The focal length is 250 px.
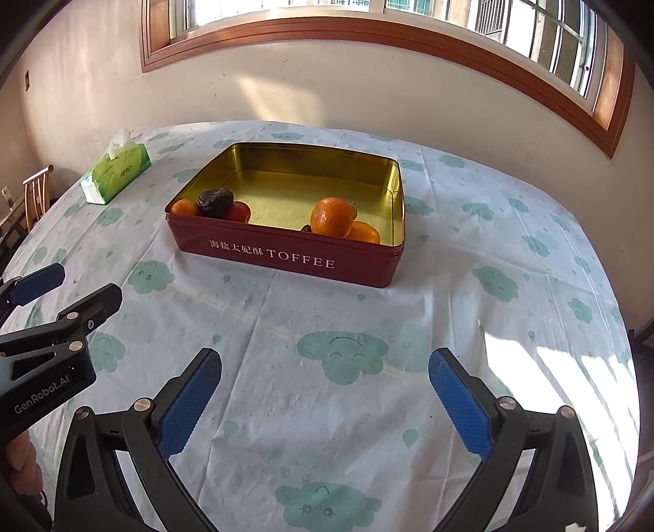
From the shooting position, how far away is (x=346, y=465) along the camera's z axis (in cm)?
13.6

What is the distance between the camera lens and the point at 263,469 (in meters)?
0.130

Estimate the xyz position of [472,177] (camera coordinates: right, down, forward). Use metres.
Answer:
(0.286, -0.194, 0.401)

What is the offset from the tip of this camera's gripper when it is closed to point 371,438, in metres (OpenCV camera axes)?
(0.031, 0.075, 0.018)

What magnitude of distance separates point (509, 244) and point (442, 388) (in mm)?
305

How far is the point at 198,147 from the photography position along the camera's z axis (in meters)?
0.421

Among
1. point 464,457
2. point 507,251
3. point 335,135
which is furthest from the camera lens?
point 335,135

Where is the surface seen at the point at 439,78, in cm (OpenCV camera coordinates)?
(26.6, -46.6, 40.7)

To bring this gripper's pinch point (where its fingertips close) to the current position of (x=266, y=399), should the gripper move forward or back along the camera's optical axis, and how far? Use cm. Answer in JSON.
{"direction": "forward", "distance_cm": 3.4}

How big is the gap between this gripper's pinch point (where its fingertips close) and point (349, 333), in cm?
7.3

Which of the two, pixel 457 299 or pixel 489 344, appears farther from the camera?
pixel 457 299

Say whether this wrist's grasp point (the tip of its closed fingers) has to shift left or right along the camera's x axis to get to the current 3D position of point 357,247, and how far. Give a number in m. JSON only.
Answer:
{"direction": "right", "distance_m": 0.024}

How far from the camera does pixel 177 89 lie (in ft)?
1.781

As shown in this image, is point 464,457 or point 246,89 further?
point 246,89

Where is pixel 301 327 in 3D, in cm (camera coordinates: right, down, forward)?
(-2.0, 4.0, 20.1)

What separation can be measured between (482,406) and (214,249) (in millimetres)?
243

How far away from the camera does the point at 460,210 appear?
1.047ft

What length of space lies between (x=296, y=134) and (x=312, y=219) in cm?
34.0

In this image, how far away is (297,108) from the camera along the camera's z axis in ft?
1.853

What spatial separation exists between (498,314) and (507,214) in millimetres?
229

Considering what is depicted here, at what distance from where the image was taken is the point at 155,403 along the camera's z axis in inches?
2.39

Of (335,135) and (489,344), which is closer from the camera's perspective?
(489,344)

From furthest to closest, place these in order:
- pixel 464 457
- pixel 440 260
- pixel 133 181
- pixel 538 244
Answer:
pixel 133 181 → pixel 538 244 → pixel 440 260 → pixel 464 457

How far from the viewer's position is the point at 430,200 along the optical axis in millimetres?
328

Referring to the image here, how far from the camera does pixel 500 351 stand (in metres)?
0.190

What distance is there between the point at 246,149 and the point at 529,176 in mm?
713

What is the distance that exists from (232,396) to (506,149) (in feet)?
2.476
